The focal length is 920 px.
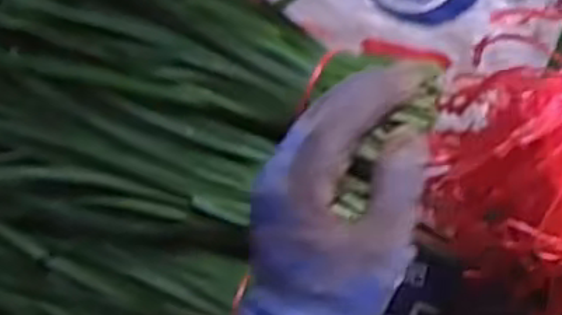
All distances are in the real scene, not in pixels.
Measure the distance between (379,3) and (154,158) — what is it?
236mm

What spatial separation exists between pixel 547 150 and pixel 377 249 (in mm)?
143

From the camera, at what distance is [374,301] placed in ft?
1.37

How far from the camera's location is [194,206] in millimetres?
756

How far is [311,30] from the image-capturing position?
81.3 cm

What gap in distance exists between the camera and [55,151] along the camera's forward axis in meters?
0.78

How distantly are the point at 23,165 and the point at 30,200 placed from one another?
4.5 cm

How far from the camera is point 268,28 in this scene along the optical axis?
0.76 metres

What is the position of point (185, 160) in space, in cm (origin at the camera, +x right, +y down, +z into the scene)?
(-7.7, 0.3, 76.4)

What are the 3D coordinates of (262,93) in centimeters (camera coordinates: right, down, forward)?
(-1.4, -5.3, 76.6)

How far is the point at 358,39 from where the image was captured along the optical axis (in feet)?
2.64

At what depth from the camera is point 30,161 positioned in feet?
2.66

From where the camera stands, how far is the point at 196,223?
77.3 cm

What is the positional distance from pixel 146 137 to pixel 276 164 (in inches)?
14.12

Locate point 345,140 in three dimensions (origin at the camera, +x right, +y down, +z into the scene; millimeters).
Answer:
(29, -7, 414)

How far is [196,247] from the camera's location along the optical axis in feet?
2.58
